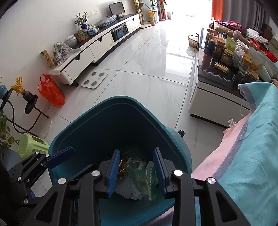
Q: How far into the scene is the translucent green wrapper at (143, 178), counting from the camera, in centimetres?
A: 23.3 cm.
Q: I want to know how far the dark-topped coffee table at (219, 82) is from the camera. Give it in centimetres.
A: 52.2 cm.
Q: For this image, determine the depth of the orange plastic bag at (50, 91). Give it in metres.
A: 0.964 m.
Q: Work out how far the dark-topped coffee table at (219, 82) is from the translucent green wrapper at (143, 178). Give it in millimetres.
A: 627 mm.
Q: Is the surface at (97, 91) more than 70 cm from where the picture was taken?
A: Yes.
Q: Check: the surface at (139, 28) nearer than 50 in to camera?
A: No.
